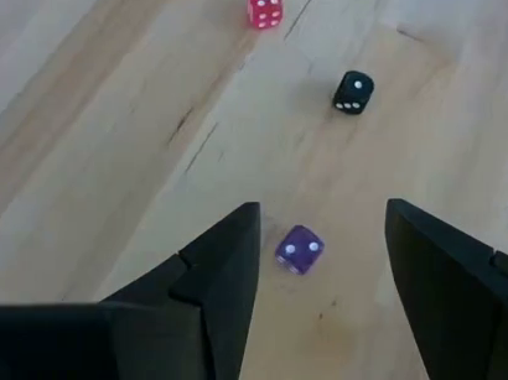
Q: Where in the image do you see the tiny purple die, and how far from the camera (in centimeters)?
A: (x=297, y=248), 14 centimetres
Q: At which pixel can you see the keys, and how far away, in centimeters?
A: no keys in view
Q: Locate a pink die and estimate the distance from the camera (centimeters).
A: (x=263, y=6), 18 centimetres
